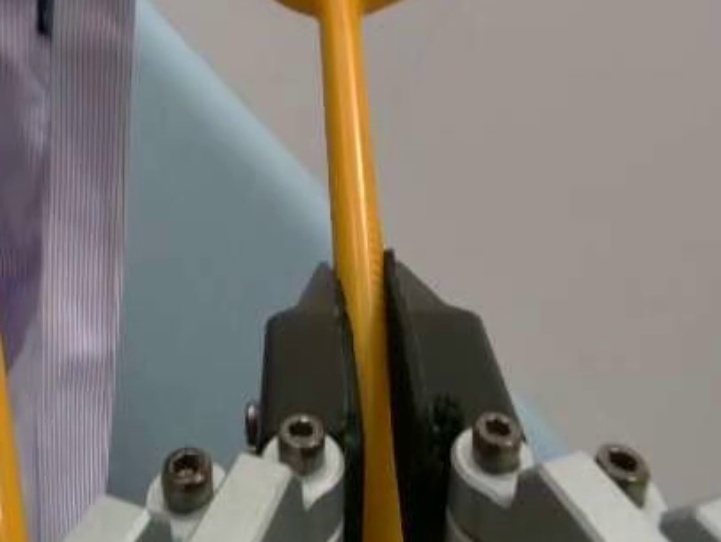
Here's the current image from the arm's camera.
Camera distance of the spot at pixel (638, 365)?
67.0 centimeters
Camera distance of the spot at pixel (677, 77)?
69.1 centimeters
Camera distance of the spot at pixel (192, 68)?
74.2 centimeters
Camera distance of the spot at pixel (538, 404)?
67.6 centimeters
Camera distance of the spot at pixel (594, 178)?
69.2 centimeters
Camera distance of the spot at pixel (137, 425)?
66.7 centimeters
